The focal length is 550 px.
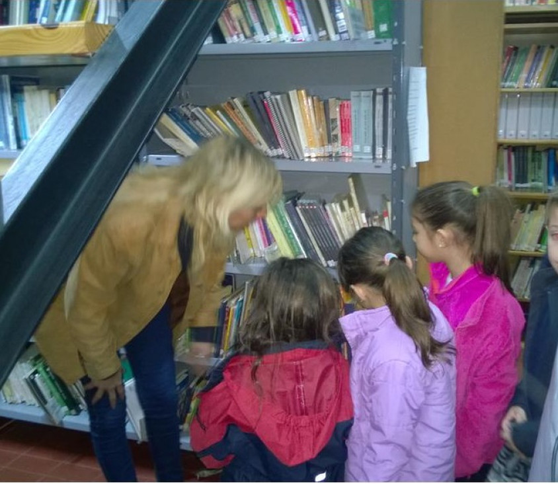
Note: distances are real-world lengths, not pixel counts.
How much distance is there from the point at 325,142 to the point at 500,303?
2.74ft

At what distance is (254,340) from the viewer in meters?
1.27

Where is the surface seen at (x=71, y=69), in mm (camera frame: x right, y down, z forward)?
(-886, -736, 2354)

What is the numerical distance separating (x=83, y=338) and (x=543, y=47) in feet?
9.71

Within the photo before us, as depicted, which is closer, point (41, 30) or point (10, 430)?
point (41, 30)

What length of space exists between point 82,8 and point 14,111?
0.49 metres

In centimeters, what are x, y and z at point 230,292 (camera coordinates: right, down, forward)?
(-19, 20, 214)

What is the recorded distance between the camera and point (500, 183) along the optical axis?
3199 mm

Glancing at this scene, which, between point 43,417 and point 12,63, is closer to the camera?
point 12,63

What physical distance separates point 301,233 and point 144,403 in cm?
80

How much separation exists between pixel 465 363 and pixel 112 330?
865mm

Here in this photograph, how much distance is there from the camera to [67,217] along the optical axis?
504mm

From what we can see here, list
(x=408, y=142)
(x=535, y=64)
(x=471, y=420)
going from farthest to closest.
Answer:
(x=535, y=64), (x=408, y=142), (x=471, y=420)

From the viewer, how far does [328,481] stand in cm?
135

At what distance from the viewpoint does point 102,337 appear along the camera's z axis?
1.26 metres

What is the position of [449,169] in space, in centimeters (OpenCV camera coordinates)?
(61, -26, 196)

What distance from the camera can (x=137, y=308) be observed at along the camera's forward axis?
129 cm

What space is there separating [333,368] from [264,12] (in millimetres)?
1185

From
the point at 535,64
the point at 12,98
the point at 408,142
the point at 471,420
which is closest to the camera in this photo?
the point at 471,420

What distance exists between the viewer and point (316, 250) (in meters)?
1.95

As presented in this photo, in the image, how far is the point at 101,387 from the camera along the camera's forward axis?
1371mm

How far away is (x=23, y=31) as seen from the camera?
148 centimetres

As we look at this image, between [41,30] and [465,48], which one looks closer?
[41,30]
